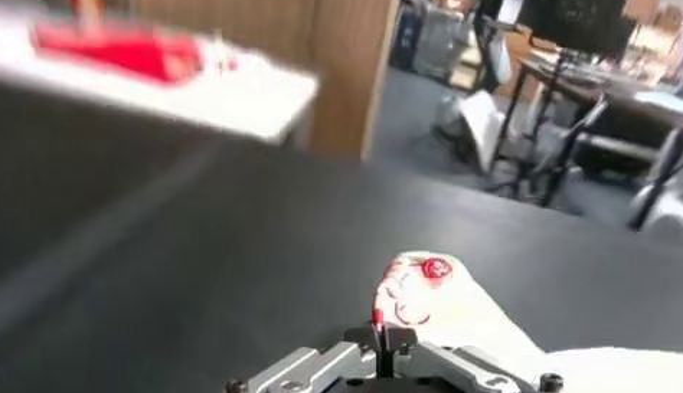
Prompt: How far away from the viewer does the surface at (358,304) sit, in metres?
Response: Depth: 0.341 m.

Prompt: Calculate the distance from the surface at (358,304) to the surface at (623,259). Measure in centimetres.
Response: It's about 33.0 cm.

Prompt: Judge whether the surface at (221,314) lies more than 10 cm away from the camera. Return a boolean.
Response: True

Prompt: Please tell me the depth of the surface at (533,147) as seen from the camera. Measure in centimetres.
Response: Somewhere near 217.4 cm.

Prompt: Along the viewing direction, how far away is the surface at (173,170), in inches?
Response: Roughly 18.8 in from the viewpoint.

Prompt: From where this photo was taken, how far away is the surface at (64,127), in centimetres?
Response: 52.1 cm from the camera.

